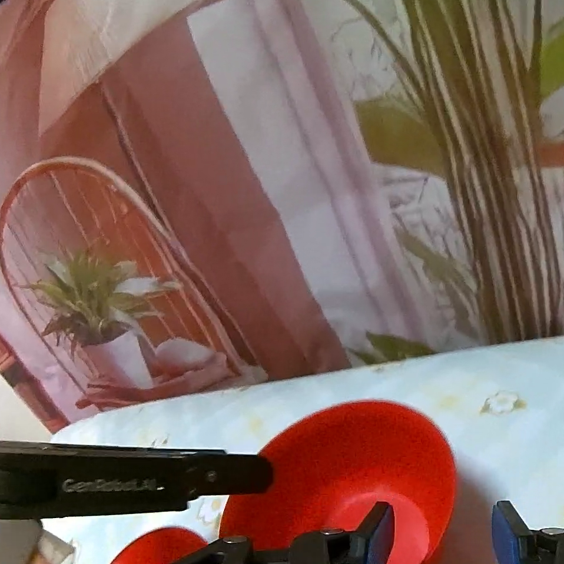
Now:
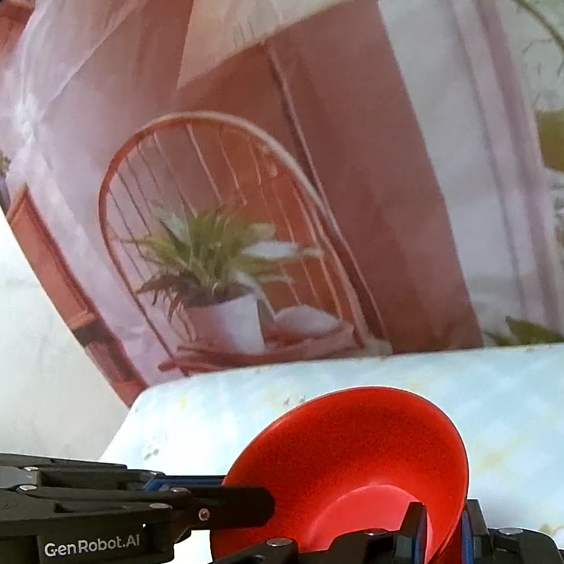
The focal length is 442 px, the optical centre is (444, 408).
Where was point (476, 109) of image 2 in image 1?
[291, 112]
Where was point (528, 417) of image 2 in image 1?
hidden
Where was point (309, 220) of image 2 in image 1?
[162, 253]
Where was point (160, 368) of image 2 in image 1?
[77, 405]
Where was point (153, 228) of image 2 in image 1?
[42, 273]
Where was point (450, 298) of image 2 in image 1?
[307, 318]
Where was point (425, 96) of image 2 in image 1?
[240, 109]
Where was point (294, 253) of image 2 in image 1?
[156, 287]
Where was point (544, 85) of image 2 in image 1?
[358, 70]
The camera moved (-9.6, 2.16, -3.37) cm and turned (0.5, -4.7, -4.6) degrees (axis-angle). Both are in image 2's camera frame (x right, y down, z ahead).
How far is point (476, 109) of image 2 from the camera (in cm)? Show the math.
Match in image 1: (291, 112)
Lens distortion: too large to triangulate
Estimated depth ≈ 28.9 cm
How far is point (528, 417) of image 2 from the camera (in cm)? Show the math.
Match in image 1: hidden, so can't triangulate
Estimated depth ≈ 31.1 cm
